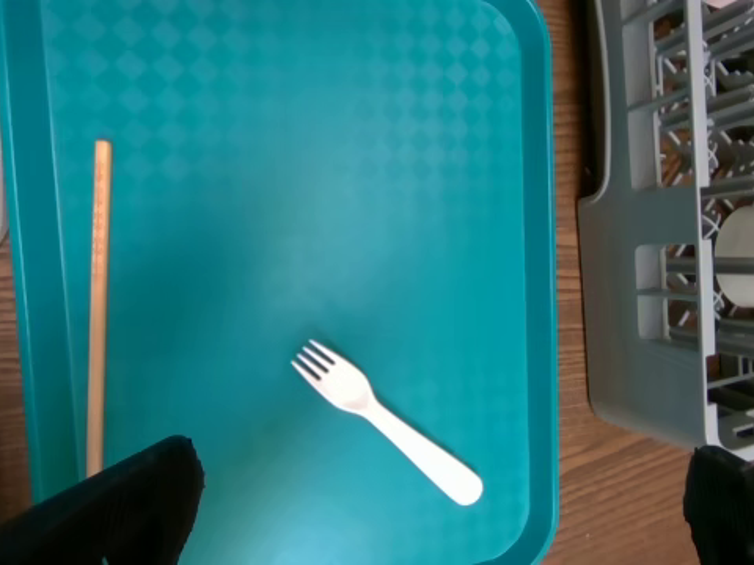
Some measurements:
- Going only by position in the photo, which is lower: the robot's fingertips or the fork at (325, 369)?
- The robot's fingertips are lower in the photo.
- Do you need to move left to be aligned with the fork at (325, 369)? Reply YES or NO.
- YES
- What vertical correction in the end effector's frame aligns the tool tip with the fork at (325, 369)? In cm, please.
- The up/down move of the end effector in its own frame that lines it up with the fork at (325, 369) is 11.0 cm down.
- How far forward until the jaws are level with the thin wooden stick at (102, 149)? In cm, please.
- About 19.7 cm, forward only.
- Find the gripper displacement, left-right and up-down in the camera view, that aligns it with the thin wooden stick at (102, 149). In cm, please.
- The move is 17.9 cm left and 1.9 cm up.
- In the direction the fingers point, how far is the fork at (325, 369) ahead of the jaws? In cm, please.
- It's 18.3 cm.
